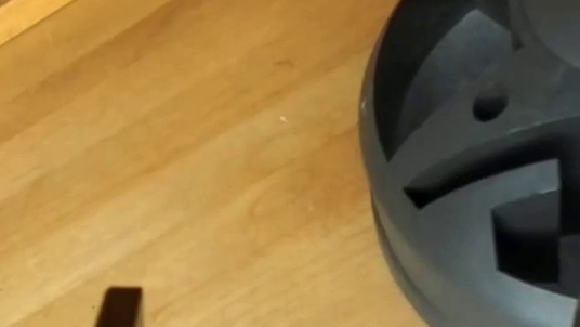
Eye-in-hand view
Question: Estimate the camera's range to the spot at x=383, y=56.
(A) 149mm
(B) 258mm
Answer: B

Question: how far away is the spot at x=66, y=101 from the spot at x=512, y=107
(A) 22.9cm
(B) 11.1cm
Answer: A

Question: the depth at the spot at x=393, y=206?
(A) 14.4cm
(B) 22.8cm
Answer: B

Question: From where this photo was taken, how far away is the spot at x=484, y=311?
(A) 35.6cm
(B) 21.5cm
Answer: B

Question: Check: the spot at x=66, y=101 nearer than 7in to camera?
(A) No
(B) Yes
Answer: A

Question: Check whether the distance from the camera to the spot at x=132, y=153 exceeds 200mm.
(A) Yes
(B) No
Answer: A

